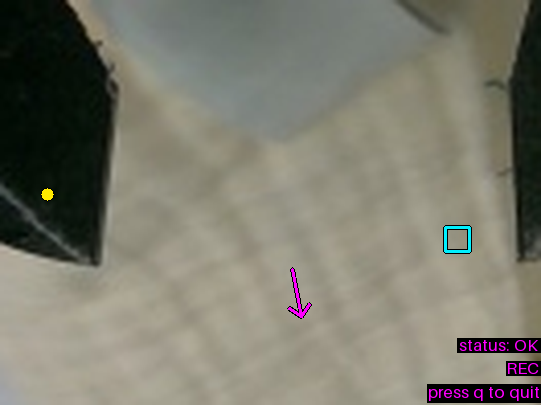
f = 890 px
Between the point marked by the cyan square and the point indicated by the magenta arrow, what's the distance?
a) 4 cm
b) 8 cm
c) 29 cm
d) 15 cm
a
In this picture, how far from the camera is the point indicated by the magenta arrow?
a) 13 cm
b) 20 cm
b
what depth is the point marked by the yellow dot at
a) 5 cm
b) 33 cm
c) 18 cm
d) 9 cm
d
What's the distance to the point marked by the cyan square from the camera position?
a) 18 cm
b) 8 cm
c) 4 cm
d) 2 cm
a
